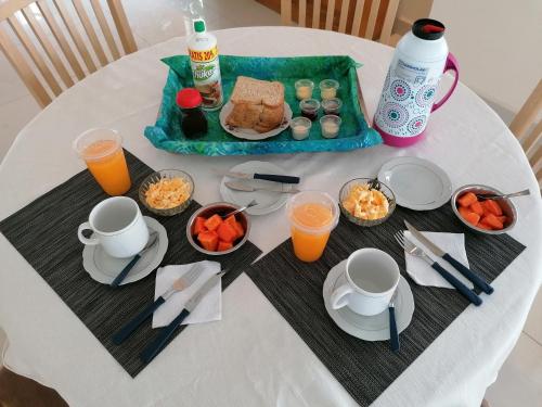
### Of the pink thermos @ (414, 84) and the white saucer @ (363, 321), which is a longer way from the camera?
the pink thermos

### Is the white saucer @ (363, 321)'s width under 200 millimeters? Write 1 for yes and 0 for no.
1

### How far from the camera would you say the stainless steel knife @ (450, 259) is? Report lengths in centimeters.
about 95.4 centimeters

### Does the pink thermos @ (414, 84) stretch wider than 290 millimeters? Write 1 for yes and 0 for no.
0

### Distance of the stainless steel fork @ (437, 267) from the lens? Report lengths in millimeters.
about 945 millimeters

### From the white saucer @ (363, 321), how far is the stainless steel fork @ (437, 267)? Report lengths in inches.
about 6.8 inches

